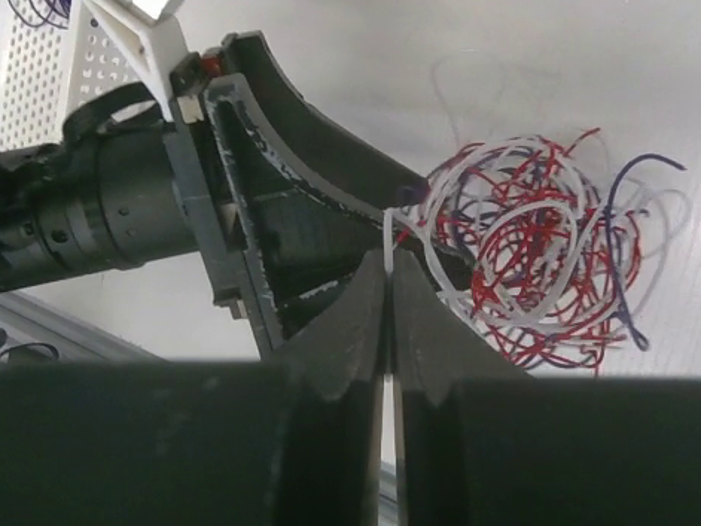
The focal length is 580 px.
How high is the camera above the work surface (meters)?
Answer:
around 0.346 m
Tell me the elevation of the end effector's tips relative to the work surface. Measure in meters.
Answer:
around 0.212 m
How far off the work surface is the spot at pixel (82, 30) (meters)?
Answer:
around 0.080 m
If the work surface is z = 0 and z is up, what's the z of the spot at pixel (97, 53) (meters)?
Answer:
around 0.063 m
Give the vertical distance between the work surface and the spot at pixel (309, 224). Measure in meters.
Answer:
around 0.179 m
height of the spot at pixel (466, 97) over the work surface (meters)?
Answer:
around 0.000 m
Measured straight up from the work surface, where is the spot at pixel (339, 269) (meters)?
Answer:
around 0.168 m
